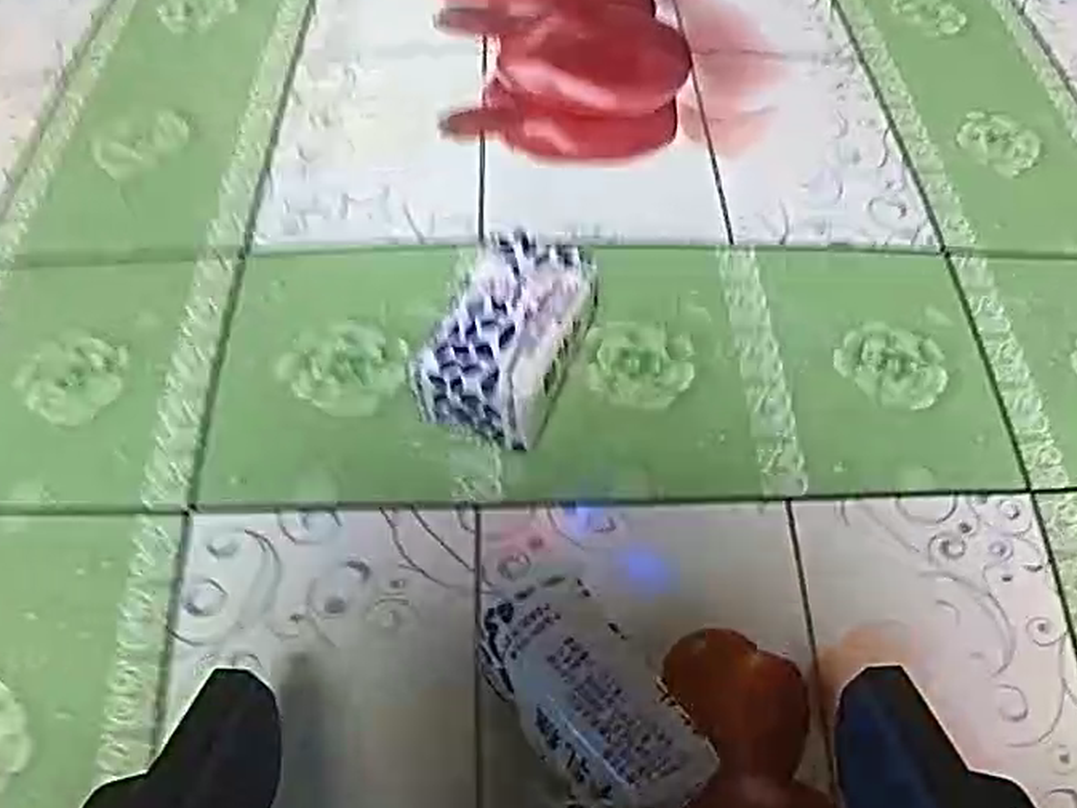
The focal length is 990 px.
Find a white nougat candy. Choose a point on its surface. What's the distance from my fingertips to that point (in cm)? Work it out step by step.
Where the fingertips would meet: at (553, 681), depth ≈ 13.1 cm
White nougat candy: at (492, 367), depth ≈ 14.8 cm
Ahead = object depth - fingertip depth = 14.8 - 13.1 = 1.7 cm
Right of the fingertips ≈ -0.9 cm
Down from the fingertips ≈ -4.3 cm
Total distance = √(ahead² + right² + down²) = √(1.7² + (-0.9)² + (-4.3)²) = 4.7 cm
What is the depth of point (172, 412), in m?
0.161
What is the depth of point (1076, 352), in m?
0.177
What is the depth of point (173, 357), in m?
0.167
